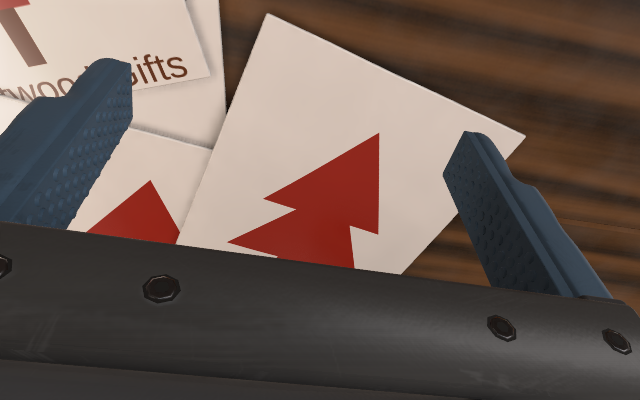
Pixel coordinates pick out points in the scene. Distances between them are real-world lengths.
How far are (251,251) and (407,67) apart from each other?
0.22 m

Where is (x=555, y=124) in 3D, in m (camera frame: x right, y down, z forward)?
(0.184, -0.059, 0.344)

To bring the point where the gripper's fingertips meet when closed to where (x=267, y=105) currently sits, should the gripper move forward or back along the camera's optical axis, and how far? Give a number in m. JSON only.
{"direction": "forward", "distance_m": 0.166}

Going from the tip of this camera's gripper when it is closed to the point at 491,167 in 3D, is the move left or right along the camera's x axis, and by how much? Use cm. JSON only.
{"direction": "right", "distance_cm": 5.9}

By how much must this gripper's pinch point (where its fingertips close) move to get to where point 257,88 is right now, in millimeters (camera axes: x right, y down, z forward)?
(-38, -52, 157)

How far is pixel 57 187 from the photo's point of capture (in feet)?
0.31

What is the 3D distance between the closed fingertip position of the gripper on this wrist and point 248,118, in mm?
180

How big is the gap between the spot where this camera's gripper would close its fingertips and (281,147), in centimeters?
19.0

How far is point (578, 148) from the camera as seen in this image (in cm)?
35.9

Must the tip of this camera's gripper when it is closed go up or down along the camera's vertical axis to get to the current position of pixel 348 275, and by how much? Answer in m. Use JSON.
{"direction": "down", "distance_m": 0.038}

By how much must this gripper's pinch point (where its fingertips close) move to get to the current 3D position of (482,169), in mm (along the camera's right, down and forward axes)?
(57, 16, -12)

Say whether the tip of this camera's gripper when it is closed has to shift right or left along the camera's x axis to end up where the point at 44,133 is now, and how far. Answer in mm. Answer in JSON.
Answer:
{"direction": "left", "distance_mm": 55}

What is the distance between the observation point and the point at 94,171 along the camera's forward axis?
117 mm

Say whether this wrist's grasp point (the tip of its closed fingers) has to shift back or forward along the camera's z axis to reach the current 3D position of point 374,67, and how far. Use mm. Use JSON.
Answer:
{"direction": "forward", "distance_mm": 152}

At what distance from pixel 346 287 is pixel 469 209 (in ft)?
0.29

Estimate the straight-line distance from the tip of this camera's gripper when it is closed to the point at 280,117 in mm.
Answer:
177

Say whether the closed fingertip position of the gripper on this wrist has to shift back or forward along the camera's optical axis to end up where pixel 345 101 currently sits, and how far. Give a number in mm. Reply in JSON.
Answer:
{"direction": "forward", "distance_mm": 167}

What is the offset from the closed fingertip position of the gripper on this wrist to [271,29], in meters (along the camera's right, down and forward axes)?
(-0.026, -0.084, 0.134)

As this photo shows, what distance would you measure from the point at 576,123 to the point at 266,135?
0.24 m

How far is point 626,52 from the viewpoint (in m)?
0.31
